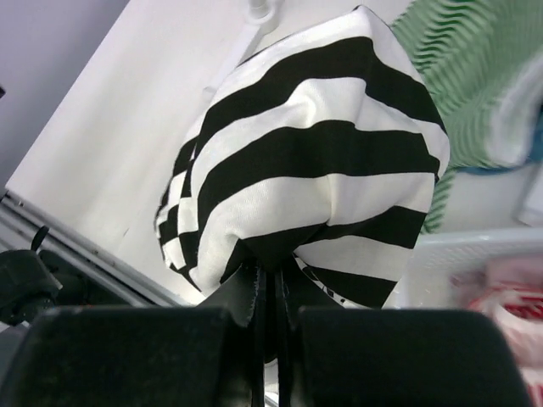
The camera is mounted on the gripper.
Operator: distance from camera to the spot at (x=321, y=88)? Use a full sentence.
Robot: The spot at (x=321, y=88) lies at roughly 109 millimeters from the camera.
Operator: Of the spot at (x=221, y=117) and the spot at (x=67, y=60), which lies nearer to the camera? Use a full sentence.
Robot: Of the spot at (x=221, y=117) and the spot at (x=67, y=60), nearest the camera position is the spot at (x=221, y=117).
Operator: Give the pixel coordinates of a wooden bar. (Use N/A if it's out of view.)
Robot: N/A
